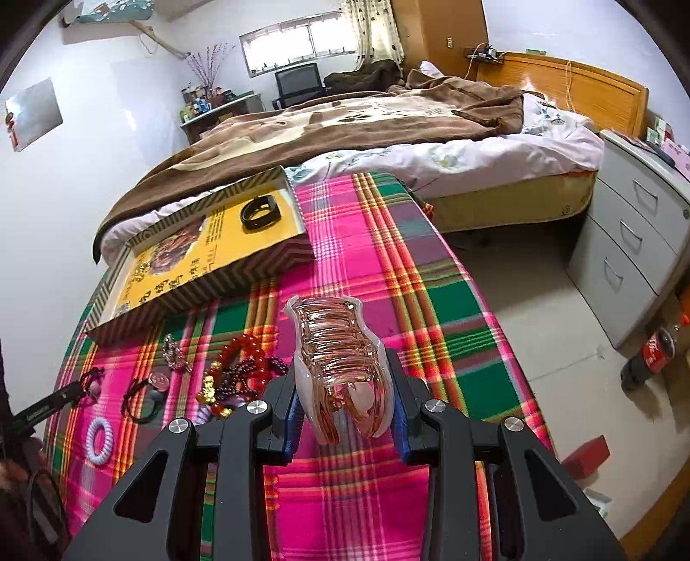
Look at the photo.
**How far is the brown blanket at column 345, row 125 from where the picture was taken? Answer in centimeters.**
84 centimeters

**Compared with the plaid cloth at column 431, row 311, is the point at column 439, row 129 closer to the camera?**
No

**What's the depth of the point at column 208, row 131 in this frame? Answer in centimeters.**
206 centimeters

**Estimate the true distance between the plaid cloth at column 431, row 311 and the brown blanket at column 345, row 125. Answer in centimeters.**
89 centimeters

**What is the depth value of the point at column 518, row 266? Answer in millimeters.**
837 millimeters

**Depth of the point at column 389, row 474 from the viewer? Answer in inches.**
5 inches

